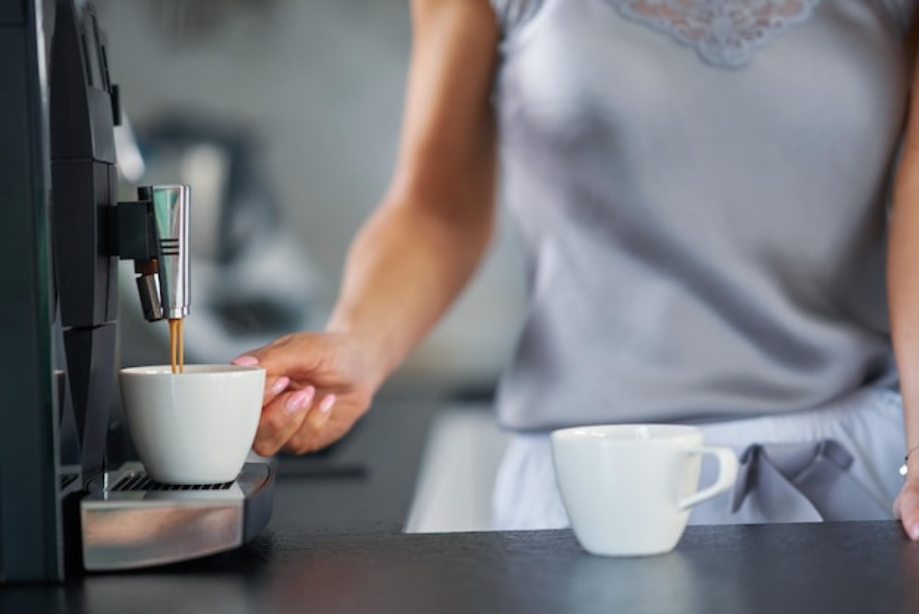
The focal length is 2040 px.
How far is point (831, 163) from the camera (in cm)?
191.4
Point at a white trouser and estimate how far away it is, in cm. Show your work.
Location: (822, 423)
Opposite edges: (493, 497), (902, 438)
Span in the image = √((902 − 493)² + (497 − 438)²) = 413 px
Actual span ≈ 38.5 cm
Depth = focal length × actual span ÷ span in the image = 2040 × 38.5 ÷ 413 = 190.2 cm
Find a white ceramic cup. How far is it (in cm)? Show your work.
Location: (634, 484)
Opposite edges: (561, 491), (736, 473)
Span in the image = √((736 − 561)² + (491 − 473)²) = 176 px
Actual span ≈ 11.2 cm
Depth = focal length × actual span ÷ span in the image = 2040 × 11.2 ÷ 176 = 129.8 cm
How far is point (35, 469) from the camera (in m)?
1.283
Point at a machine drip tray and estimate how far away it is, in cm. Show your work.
Location: (171, 517)
Opposite edges: (81, 531), (272, 501)
Span in the image = √((272 − 81)² + (531 − 501)²) = 193 px
Actual span ≈ 12.3 cm
Depth = focal length × actual span ÷ span in the image = 2040 × 12.3 ÷ 193 = 130.0 cm
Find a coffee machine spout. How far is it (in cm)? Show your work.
Location: (157, 248)
Opposite edges: (150, 185), (166, 318)
Span in the image = √((166 − 150)² + (318 − 185)²) = 134 px
Actual span ≈ 9.0 cm
Depth = focal length × actual span ÷ span in the image = 2040 × 9.0 ÷ 134 = 137.0 cm
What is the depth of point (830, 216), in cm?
192.5
